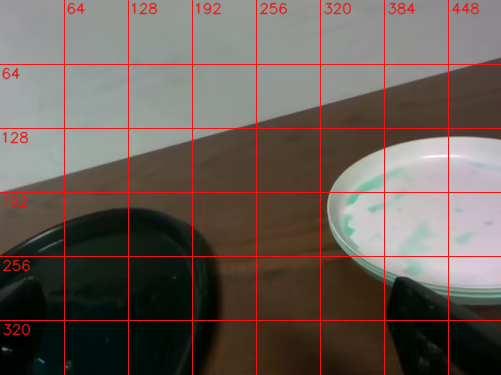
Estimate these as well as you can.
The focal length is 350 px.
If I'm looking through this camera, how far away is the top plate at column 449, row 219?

28.7 cm

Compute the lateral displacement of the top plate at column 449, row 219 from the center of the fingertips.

19.8 cm right

